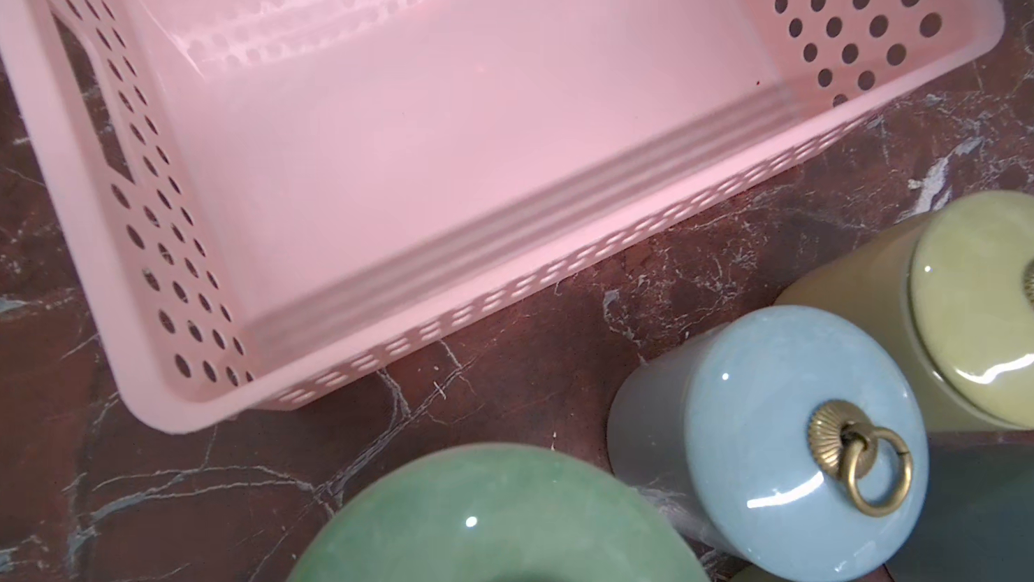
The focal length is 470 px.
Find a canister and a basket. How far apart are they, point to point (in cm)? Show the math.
Canister: at (768, 427), depth ~ 14.0 cm
Basket: at (348, 132), depth ~ 23.9 cm
Difference across the image ~ 20.0 cm
Depth difference = 23.9 - 14.0 = 9.9 cm
Total distance = sqrt(difference across the image**2 + depth difference**2) = sqrt(20.0**2 + 9.9**2) = 22.3 cm
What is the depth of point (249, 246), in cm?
22.6
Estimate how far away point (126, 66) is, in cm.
21.0
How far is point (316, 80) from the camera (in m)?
0.242
